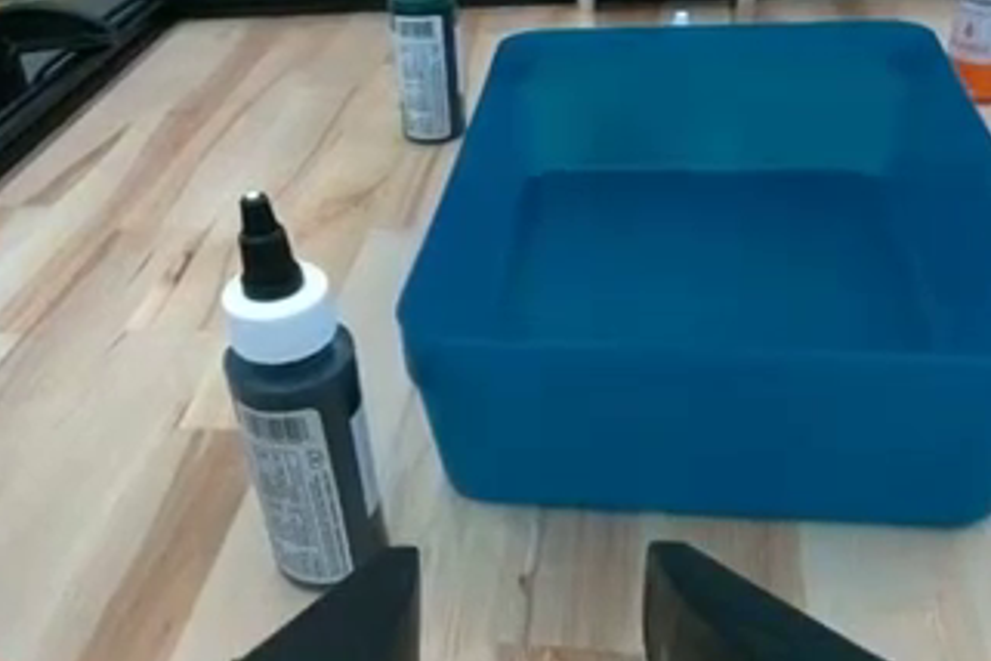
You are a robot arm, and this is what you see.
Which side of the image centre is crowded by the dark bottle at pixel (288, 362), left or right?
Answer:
Left
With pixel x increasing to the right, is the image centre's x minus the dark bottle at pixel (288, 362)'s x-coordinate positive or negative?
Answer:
Positive
